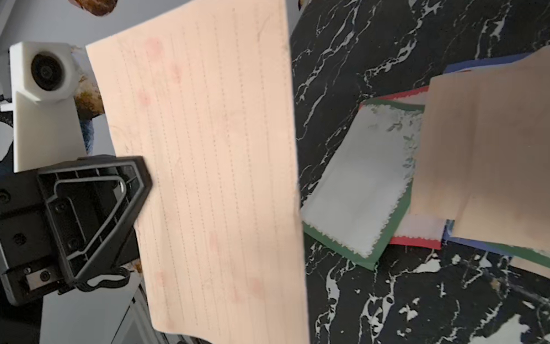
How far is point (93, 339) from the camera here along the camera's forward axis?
69.1 centimetres

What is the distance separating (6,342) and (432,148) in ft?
1.342

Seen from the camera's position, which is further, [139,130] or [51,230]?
[51,230]

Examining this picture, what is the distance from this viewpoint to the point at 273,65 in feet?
0.414

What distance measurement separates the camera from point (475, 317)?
323 millimetres

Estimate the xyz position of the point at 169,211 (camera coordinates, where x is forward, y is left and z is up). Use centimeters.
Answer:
(16.9, 5.1, -1.8)

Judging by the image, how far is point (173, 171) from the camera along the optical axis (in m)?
0.162

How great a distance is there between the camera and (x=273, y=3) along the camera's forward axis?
122 mm

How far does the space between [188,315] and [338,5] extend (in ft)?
1.798

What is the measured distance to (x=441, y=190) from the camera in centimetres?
37.6

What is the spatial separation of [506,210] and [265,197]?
10.31 inches

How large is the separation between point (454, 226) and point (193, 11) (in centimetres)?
29.9

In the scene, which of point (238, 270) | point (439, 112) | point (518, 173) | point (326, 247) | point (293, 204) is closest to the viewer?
point (293, 204)

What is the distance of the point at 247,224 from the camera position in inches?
5.71

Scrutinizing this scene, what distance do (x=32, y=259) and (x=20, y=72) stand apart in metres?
0.102

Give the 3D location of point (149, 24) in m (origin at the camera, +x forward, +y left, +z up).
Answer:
(0.149, 0.052, 0.056)

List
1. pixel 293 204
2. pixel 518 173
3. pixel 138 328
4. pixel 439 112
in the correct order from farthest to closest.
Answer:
pixel 138 328 → pixel 439 112 → pixel 518 173 → pixel 293 204

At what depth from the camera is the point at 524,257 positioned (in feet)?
1.034

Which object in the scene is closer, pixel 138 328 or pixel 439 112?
pixel 439 112

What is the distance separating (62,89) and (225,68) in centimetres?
14.1

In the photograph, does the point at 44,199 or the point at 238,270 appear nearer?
the point at 238,270

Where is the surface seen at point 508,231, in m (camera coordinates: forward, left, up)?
(0.323, -0.172, -0.044)

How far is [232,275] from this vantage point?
156 millimetres
